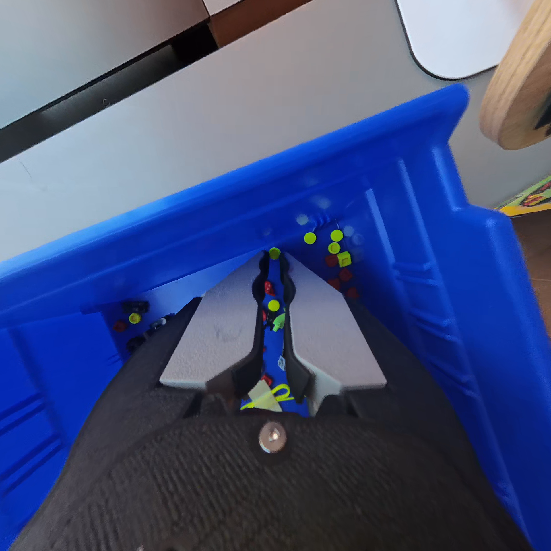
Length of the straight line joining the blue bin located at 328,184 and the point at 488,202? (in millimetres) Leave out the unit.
146
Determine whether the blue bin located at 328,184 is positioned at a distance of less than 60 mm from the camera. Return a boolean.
False
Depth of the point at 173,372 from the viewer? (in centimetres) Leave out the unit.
6.7
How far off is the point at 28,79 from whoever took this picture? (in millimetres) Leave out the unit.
160
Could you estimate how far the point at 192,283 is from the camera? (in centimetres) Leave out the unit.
16.6
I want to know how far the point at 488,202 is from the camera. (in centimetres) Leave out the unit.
15.7
